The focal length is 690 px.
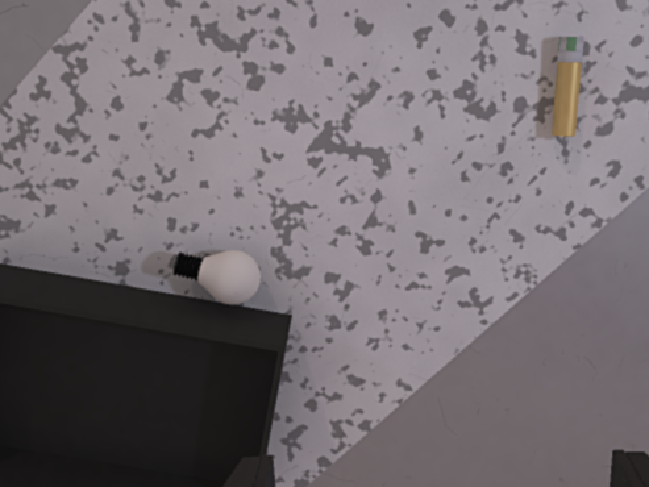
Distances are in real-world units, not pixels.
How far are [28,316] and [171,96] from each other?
132 millimetres

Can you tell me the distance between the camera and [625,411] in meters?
0.356

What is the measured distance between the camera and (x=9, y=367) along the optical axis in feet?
1.167

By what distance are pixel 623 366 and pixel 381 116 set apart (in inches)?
7.09

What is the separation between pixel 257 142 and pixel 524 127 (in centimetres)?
12.5

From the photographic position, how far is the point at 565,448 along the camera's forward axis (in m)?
0.363

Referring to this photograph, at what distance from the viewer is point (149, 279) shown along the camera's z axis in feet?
1.124

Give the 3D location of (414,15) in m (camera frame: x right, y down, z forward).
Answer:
(0.040, -0.102, 0.302)

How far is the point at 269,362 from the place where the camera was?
35.0cm

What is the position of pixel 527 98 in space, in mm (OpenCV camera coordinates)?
(93, -67, 311)

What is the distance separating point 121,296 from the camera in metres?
0.330

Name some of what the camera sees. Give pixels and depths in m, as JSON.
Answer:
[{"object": "battery", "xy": [568, 86], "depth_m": 0.298}, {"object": "bulb", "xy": [221, 274], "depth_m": 0.315}, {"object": "tray", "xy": [102, 392], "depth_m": 0.358}]

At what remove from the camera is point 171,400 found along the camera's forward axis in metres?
0.358

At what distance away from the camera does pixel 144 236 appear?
0.336 m

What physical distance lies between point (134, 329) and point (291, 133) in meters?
0.126
